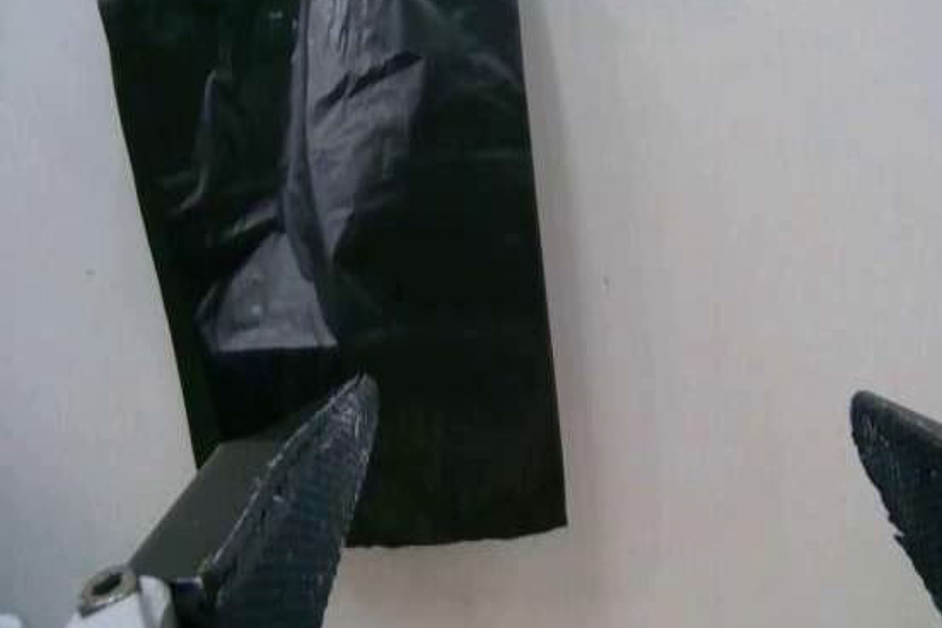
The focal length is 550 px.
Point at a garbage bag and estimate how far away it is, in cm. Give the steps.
Pixel: (328, 132)
Opposite edges: (157, 270), (537, 232)
Size in pixels = sqrt((537 - 157)^2 + (270 - 232)^2) = 382 px
True size ≈ 30.4 cm
Depth = focal length * true size / size in pixels = 550 * 30.4 / 382 = 43.8 cm
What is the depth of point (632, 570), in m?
0.557
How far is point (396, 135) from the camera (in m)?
0.409
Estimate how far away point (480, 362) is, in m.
0.458
